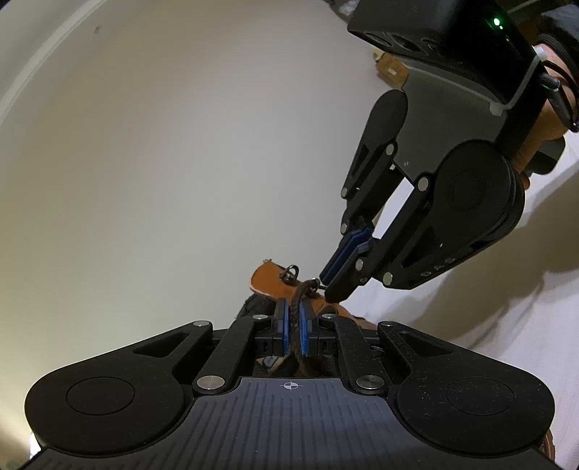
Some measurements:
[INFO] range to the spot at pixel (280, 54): 1.46 m
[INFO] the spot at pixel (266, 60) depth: 1.44 m
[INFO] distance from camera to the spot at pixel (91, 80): 1.14 m
